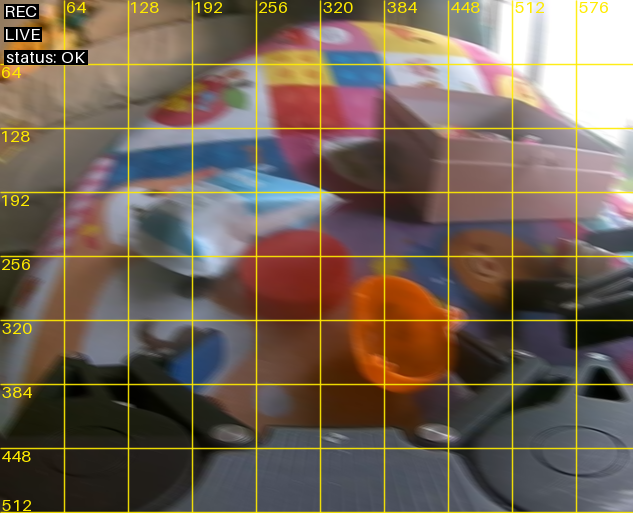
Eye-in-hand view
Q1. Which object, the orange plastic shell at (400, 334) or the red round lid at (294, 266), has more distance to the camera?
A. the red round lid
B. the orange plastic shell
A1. A

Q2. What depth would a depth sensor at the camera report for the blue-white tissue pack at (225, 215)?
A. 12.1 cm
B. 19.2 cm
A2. B

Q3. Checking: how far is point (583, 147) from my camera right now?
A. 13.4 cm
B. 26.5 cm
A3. B

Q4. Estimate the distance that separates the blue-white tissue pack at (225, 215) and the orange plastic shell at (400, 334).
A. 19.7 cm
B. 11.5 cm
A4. B

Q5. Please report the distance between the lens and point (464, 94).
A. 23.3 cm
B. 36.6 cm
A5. B

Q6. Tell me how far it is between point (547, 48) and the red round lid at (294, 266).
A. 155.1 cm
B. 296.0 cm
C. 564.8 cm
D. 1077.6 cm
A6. B

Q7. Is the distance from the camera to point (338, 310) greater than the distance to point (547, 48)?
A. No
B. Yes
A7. A

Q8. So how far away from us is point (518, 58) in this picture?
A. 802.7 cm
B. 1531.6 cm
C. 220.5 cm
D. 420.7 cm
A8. C

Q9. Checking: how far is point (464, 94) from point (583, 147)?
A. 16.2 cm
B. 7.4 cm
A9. A

